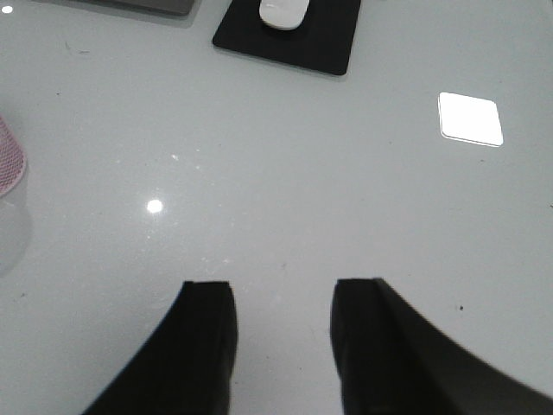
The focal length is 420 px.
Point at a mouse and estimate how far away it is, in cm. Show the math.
Pixel: (282, 15)
Edges: (260, 15), (304, 15)
Size in the image = 304 - 260 = 44 px
True size: about 5.4 cm
Distance = focal length * true size / size in the image = 420 * 5.4 / 44 = 51.5 cm
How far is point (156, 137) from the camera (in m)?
0.420
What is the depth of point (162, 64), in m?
0.479
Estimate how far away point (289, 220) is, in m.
0.383
